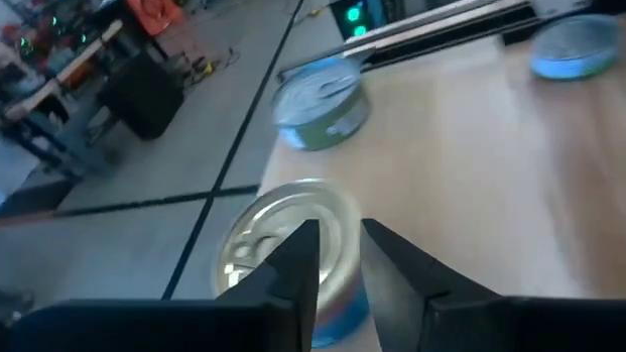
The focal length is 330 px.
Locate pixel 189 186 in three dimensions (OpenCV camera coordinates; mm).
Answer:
(-879, 72, 2314)

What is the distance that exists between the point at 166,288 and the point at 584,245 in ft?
6.19

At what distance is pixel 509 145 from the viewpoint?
1.194 ft

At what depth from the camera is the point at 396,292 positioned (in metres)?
0.07

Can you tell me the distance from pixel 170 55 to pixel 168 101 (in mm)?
1035

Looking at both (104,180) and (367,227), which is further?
(104,180)

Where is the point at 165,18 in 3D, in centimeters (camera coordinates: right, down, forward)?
(-172.8, -184.5, 382.3)

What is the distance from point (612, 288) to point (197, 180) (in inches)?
91.38

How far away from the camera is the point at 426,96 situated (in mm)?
476

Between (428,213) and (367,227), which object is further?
(428,213)

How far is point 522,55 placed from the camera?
44.2cm

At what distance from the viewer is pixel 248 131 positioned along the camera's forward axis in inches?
96.46

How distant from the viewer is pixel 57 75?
2.65 metres

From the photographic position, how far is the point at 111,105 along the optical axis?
2.85 meters

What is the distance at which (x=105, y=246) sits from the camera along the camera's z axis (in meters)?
2.30

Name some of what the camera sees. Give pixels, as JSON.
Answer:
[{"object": "pull-ring tin", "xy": [282, 236]}]

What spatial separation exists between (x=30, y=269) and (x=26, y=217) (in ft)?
3.48

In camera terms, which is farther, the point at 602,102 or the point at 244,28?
the point at 244,28
